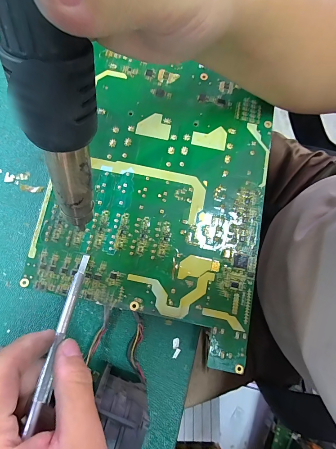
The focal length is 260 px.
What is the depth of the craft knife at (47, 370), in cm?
18.2
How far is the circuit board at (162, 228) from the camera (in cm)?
23.8
